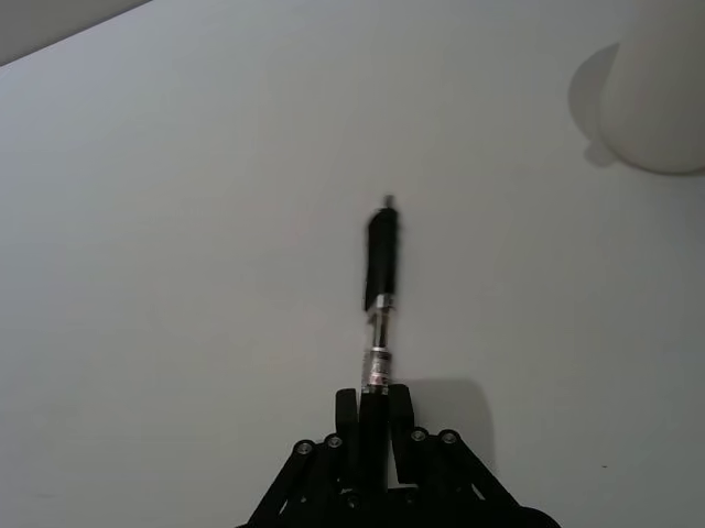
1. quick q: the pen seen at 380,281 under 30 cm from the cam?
Yes
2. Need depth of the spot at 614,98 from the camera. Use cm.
In this image, the depth of the spot at 614,98 is roughly 19.7 cm.
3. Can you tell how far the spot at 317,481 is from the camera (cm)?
Looking through the camera, the spot at 317,481 is about 13.0 cm away.
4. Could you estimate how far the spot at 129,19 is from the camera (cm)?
The spot at 129,19 sits 28.8 cm from the camera.
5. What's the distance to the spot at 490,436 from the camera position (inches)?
The distance between the lens and the spot at 490,436 is 6.8 in.
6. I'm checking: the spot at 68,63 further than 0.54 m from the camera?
No
